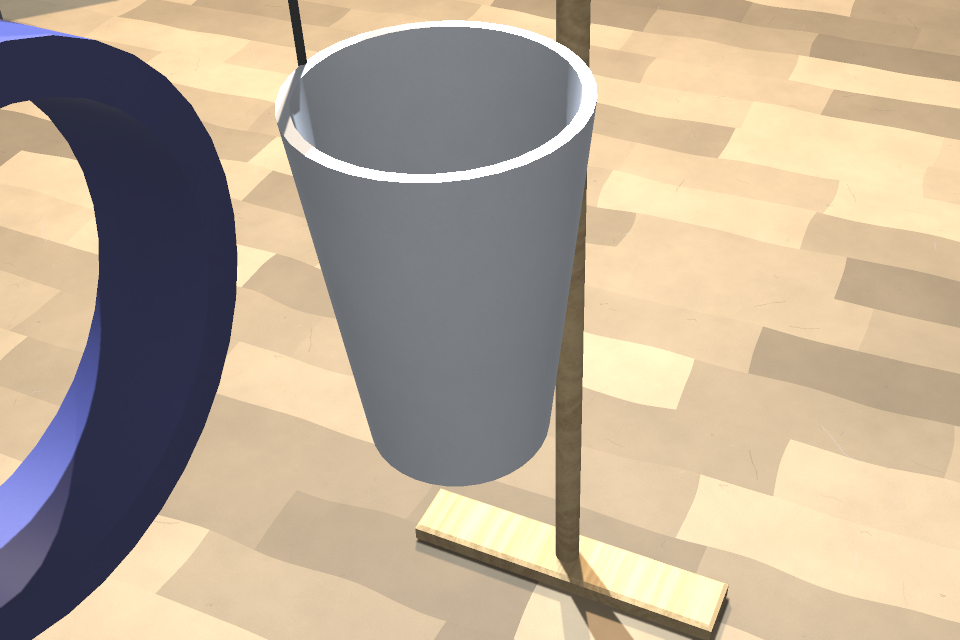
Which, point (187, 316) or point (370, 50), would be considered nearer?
point (187, 316)

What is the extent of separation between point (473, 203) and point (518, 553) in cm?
40.0

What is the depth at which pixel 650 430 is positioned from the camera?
2.202 ft

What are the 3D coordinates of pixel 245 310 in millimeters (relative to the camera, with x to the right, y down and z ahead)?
(-156, -6, 770)

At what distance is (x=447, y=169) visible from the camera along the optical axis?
0.928ft

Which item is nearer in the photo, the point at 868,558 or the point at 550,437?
the point at 868,558

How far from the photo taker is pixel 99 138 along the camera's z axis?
186 millimetres

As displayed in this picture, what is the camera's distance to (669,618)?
56.2cm

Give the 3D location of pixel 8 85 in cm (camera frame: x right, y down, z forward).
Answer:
(-6.0, -3.0, 14.7)

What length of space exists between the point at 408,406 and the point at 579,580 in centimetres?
33.9

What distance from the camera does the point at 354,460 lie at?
663 mm

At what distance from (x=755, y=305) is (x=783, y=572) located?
0.700 ft

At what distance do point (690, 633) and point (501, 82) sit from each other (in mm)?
374

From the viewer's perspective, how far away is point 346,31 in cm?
107.5

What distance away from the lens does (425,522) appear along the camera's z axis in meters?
0.611

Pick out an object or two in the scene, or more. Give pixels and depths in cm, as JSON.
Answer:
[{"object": "cup", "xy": [445, 245], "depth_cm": 22.6}]

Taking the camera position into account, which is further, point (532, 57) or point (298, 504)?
point (298, 504)

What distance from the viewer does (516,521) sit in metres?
0.609
